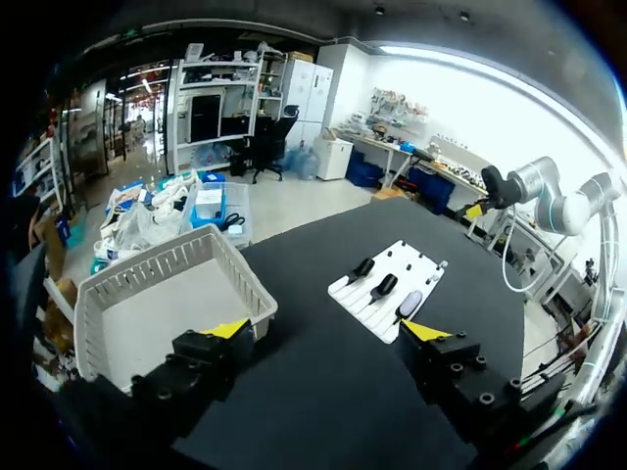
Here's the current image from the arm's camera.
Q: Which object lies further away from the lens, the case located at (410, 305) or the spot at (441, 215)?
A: the spot at (441, 215)
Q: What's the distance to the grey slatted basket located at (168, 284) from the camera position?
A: approx. 0.315 m
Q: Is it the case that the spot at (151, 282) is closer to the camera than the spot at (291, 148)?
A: yes
